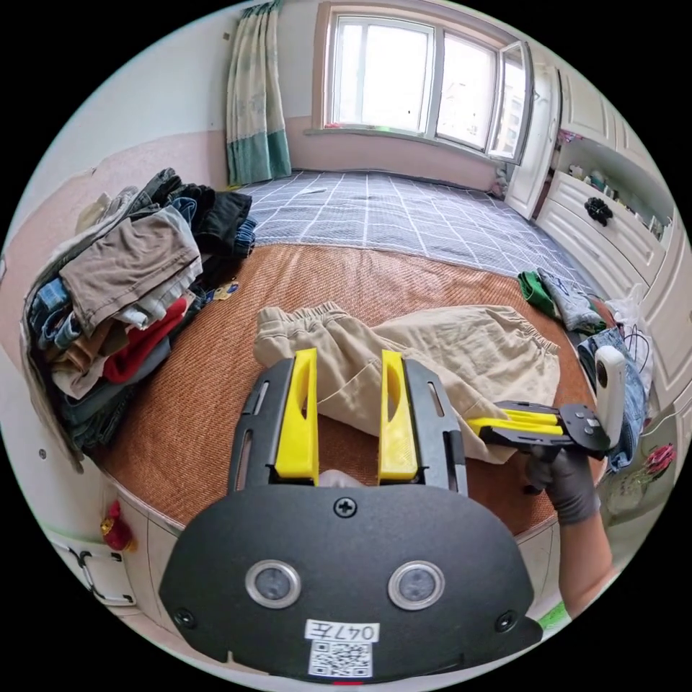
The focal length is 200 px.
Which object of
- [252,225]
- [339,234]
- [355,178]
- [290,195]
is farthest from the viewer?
[355,178]

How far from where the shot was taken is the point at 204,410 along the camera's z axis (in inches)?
18.76

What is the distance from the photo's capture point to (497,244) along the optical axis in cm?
133.6

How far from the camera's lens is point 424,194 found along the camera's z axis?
204.7 cm

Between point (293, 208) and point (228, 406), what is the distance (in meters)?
1.657

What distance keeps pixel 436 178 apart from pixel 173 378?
423.1 cm

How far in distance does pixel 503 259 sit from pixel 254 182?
3576 mm

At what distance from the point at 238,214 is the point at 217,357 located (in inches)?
25.72

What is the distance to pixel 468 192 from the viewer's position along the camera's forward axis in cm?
249.3

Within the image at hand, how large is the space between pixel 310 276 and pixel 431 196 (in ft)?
7.784

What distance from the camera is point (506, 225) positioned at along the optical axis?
1728 mm

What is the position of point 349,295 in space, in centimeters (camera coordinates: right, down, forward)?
(0.4, -22.7, 80.4)

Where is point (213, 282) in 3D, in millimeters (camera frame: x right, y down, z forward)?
(-643, -334, 813)

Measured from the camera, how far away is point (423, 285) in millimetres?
880

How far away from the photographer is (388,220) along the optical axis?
133.9 cm

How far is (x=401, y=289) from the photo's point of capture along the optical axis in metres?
0.849

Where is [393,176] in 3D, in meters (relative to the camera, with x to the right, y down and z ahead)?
(0.760, -2.923, 2.579)

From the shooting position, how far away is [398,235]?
1.181 meters

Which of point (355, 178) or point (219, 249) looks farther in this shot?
point (355, 178)

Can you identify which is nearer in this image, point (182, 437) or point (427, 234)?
point (182, 437)

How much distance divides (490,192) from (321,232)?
3755 millimetres

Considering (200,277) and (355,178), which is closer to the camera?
(200,277)

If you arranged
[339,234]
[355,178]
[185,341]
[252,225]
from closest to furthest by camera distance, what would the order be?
[185,341]
[252,225]
[339,234]
[355,178]
